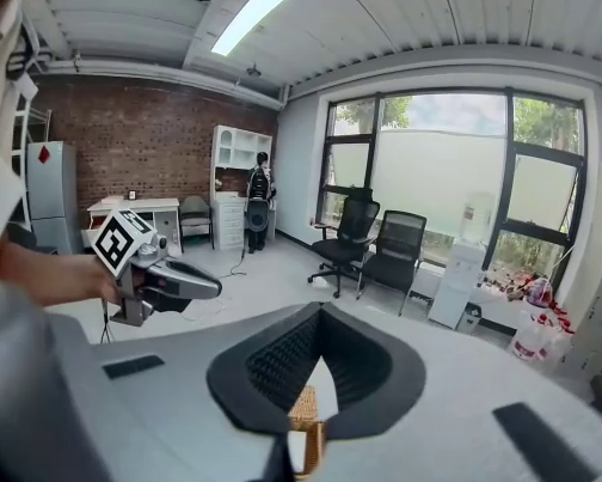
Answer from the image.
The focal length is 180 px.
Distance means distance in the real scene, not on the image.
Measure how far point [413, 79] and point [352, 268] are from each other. around 2548mm
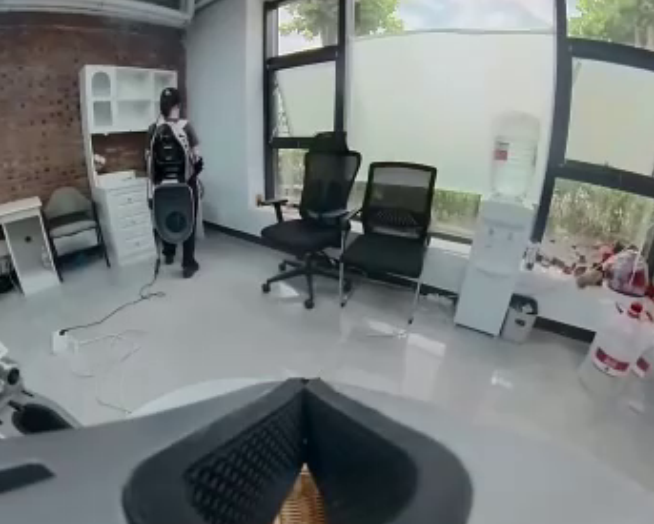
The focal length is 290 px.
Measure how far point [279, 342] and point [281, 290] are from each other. around 614mm
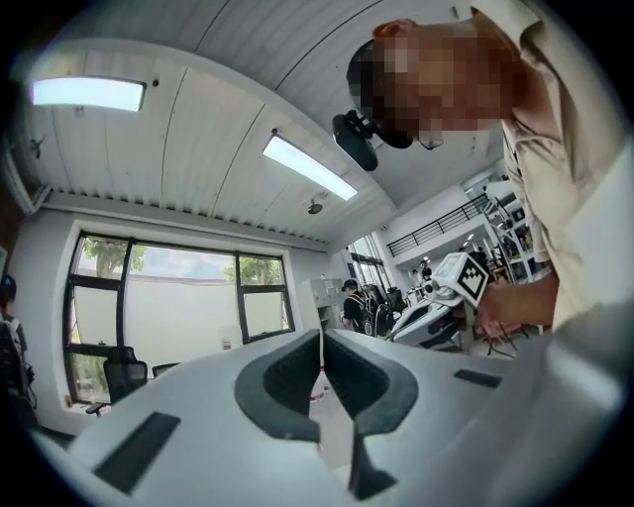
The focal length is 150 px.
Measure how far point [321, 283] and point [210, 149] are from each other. around 2434mm
